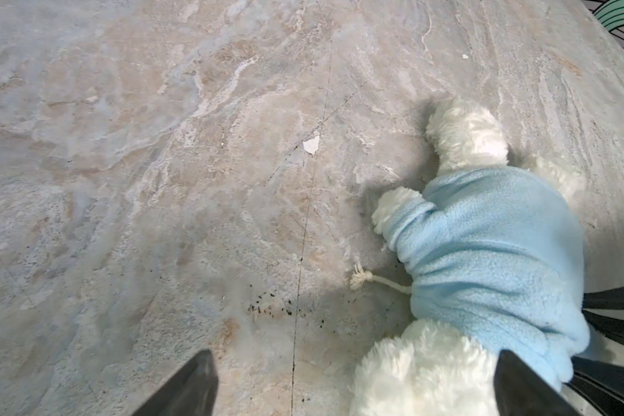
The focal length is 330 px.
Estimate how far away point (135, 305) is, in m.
0.23
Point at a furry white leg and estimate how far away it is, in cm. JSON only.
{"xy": [465, 132], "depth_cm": 29.4}
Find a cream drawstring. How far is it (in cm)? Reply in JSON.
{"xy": [360, 277], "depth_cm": 27.1}
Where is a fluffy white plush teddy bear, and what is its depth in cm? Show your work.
Position in the image: (485, 238)
Edges: (351, 279), (582, 279)
Size in pixels = 582 - 351 = 231 px
True size ≈ 16.4 cm
Distance = focal length · true size / size in pixels = 330 · 16.4 / 231 = 23.4 cm
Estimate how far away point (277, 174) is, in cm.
29.5
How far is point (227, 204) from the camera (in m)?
0.27
